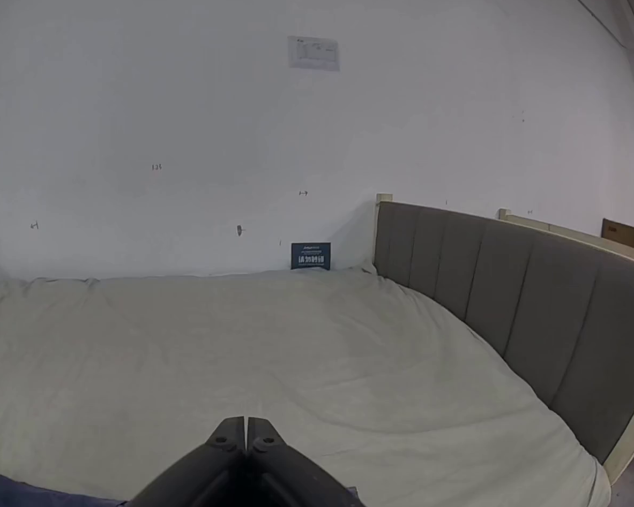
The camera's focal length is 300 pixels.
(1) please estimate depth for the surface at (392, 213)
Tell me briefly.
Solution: The distance between the lens and the surface at (392, 213) is 1.168 m.
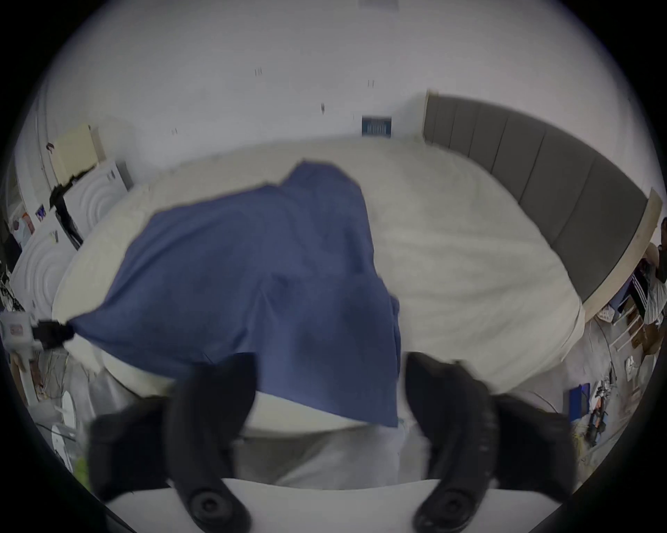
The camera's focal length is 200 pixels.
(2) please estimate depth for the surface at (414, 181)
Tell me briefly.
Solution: The distance between the lens and the surface at (414, 181) is 0.472 m.
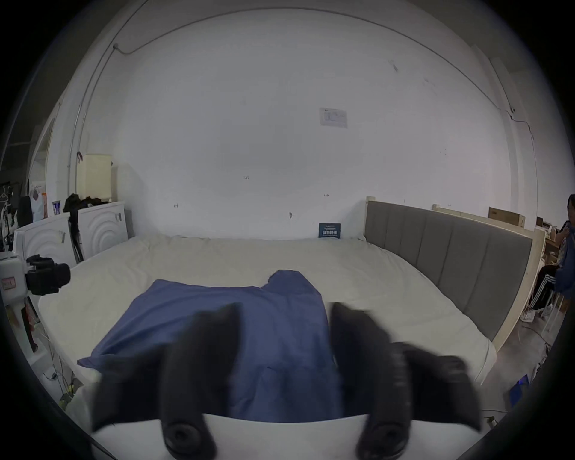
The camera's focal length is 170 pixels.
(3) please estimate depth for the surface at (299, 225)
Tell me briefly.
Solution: The distance between the lens and the surface at (299, 225) is 1.312 m.
